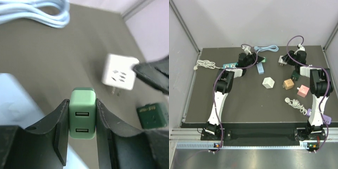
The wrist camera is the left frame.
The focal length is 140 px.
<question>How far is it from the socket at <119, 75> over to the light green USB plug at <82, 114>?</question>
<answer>Approximately 14.9 centimeters</answer>
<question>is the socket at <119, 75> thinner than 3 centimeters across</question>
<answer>No</answer>
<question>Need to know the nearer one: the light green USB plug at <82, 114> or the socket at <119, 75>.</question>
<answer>The light green USB plug</answer>
